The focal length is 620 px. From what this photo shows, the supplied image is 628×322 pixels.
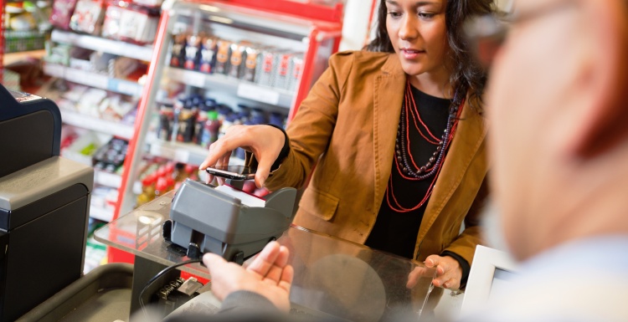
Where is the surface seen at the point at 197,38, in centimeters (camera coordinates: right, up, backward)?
(-61, 64, -323)

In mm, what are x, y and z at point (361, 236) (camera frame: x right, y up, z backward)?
(146, -233, -1906)

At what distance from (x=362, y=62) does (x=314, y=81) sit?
1.22 m

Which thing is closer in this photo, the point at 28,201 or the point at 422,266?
the point at 28,201

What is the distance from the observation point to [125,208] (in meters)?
3.36

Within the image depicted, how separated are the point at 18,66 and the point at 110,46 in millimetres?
655

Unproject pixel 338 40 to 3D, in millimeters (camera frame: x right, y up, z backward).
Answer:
(132, 646, -3311)

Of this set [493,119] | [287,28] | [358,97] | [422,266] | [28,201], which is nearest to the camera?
[493,119]

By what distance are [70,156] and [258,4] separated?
1440 millimetres

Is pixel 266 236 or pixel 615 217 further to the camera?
pixel 266 236

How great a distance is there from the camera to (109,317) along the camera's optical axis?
1442 mm

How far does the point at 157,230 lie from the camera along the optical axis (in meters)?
1.36

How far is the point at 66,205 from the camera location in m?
1.44

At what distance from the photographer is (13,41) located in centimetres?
347

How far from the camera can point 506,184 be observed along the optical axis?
0.48 m

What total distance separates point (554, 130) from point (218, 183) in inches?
44.8

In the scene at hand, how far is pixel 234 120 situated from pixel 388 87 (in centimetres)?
145

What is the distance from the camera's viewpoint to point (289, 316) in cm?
56

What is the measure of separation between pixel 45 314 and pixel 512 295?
1192 millimetres

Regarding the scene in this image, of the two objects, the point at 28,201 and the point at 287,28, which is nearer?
the point at 28,201

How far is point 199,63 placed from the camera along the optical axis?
3258 millimetres

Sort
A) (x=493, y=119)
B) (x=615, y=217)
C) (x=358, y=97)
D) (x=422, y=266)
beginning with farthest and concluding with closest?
(x=358, y=97) > (x=422, y=266) > (x=493, y=119) > (x=615, y=217)

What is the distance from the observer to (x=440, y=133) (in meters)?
1.95
